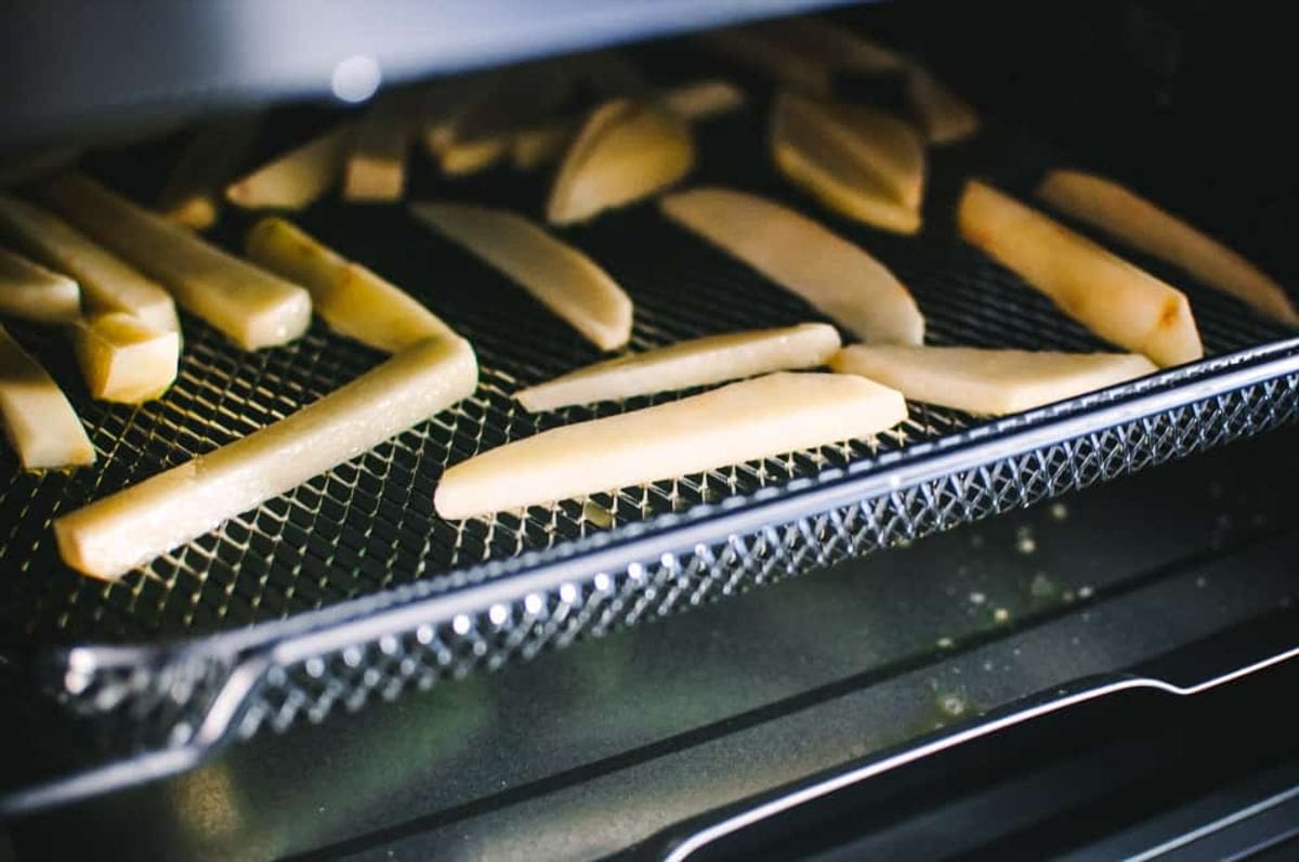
<question>From the camera, how far is the surface at 712,472?</question>
<answer>Around 39.5 centimetres.</answer>
<question>hey which is further back, the surface at 306,72 or the surface at 144,443</question>
<answer>The surface at 144,443.</answer>
<question>The cut potato wedge at 670,442 — depth?</question>
<answer>Around 38.3 centimetres.</answer>
